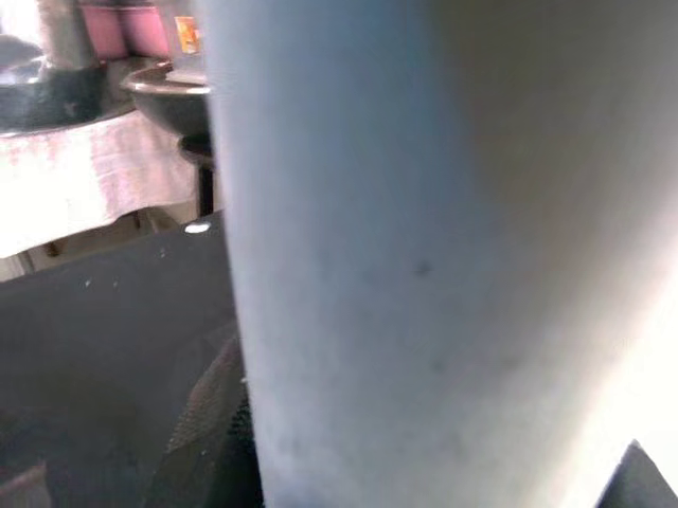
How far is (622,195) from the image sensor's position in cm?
4.6

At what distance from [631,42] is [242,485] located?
7.2 cm

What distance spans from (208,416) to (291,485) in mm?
16

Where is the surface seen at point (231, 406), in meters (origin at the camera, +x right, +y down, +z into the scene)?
(-0.016, 0.024, 0.066)

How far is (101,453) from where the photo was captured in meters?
0.26

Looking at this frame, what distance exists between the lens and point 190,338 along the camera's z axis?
34.3 cm

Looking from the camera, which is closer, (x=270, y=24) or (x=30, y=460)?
(x=270, y=24)

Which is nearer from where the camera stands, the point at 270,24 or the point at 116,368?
the point at 270,24

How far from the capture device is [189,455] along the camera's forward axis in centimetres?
6.1

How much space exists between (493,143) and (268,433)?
50 mm

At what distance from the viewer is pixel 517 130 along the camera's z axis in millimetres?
42

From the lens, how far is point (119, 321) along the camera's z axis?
351 mm

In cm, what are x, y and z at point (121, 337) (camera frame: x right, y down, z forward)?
(-17.1, 6.9, 33.8)

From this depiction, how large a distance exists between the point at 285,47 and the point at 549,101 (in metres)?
0.03

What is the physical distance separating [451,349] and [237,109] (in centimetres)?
3.9

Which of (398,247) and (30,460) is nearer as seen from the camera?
(398,247)

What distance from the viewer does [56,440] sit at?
0.869 ft

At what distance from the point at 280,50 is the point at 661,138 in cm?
4.0

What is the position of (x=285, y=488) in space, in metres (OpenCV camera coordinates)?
(-0.008, 0.036, 0.064)

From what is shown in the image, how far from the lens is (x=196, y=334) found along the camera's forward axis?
1.132 feet

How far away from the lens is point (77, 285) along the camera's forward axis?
0.38 m
